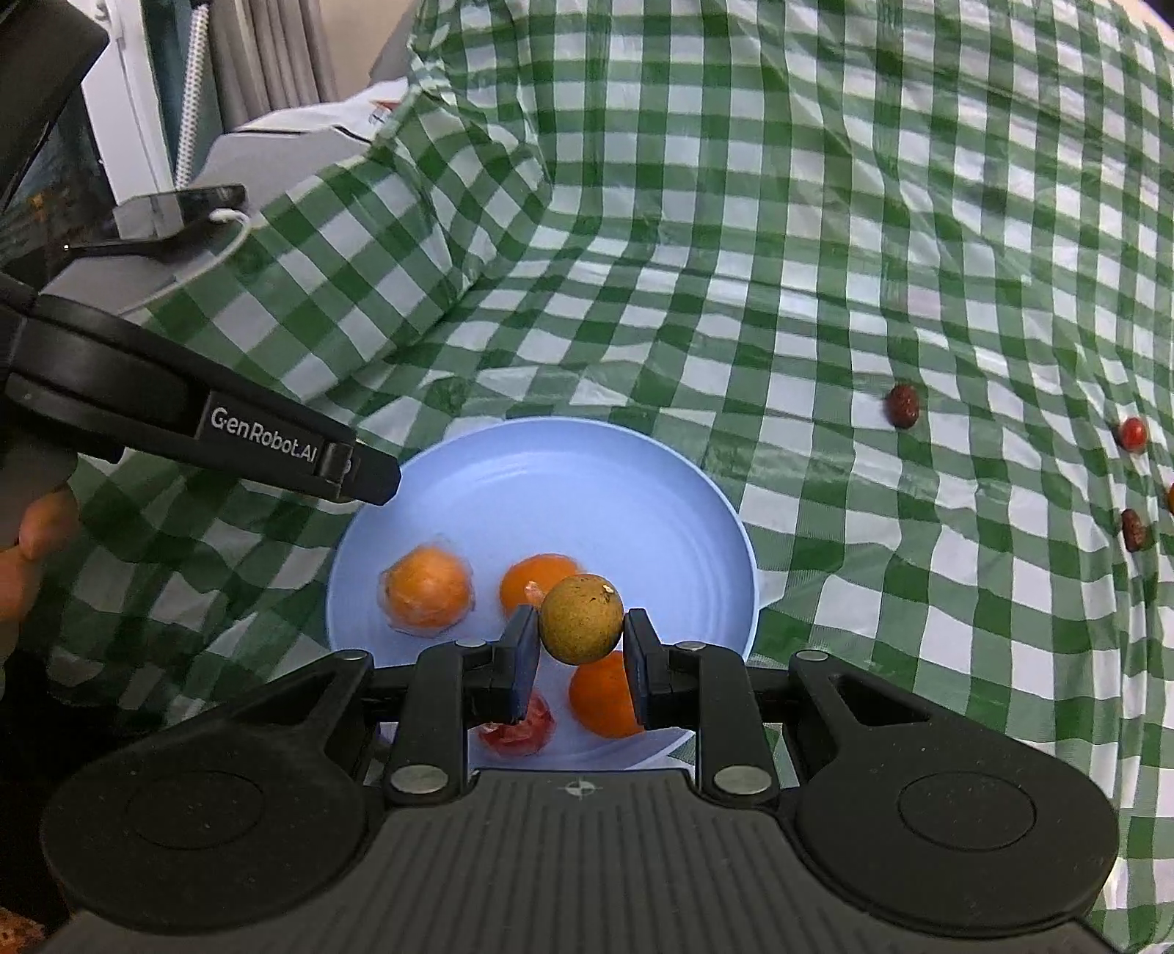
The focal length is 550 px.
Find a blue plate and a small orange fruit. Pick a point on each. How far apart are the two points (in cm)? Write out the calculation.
Blue plate: at (601, 494), depth ≈ 29.3 cm
Small orange fruit: at (527, 581), depth ≈ 23.4 cm
Difference across the image ≈ 5.0 cm
Depth difference = 29.3 − 23.4 = 5.9 cm
Distance = √(difference across the image² + depth difference²) = √(5.0² + 5.9²) = 7.7 cm
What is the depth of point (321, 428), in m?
0.117
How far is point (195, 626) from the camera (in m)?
0.220
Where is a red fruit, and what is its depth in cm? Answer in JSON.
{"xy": [519, 737], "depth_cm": 19.6}
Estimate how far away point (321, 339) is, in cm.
31.3
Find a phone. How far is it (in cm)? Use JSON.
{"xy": [156, 223], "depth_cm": 24.3}
